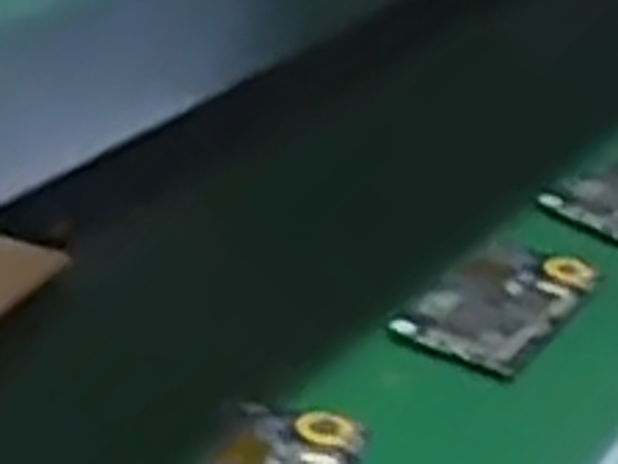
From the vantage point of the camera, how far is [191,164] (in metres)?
1.197

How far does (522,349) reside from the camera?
81.7 cm

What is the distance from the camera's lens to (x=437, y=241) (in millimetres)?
1209

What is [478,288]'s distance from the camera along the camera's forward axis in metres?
0.863

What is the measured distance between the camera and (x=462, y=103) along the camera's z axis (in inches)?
49.51

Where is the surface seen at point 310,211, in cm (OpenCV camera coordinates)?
(0.1, -1.4, 120.7)

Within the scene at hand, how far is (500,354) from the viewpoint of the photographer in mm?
812

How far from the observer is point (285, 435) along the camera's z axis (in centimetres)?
73.2

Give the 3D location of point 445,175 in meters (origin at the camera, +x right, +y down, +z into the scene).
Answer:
(0.093, -0.038, 1.164)

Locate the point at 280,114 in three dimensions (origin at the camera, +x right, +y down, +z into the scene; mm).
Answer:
(-19, -78, 1156)

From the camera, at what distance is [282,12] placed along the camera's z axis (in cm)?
140.6

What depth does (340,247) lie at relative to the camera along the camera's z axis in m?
1.228
